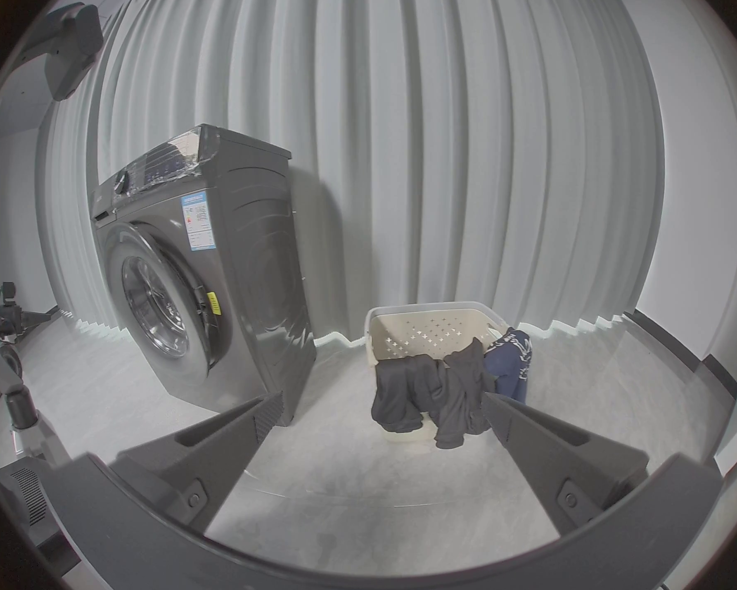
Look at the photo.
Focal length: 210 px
[INFO] viewer distance to point <397, 109>: 613 millimetres.
[INFO] d_depth(point <307, 338>, point <286, 220>): 202 millimetres.
[INFO] point-to-point distance point <351, 462>–point <269, 103>: 1303 millimetres.
[INFO] lens-to-point <269, 103> distance: 637 millimetres.
[INFO] range to point <425, 223>: 832 millimetres.
[INFO] more distant: point <308, 224> or point <351, 462>: Point <308, 224>.
[INFO] measured distance point <425, 223> to point <397, 109>: 452 millimetres.
